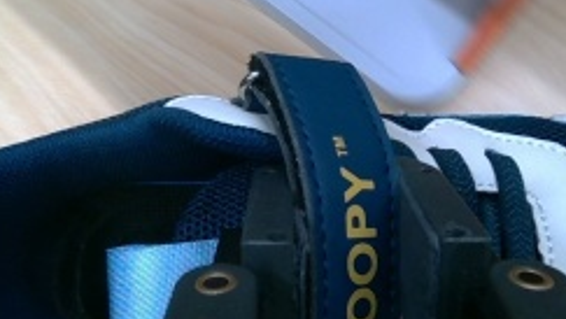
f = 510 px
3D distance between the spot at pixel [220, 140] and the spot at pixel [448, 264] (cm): 5.1
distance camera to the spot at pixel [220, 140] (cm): 10.1
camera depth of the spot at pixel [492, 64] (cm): 24.9
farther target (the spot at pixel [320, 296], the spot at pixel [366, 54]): spot at pixel [366, 54]
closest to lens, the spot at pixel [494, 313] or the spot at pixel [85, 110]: spot at pixel [494, 313]
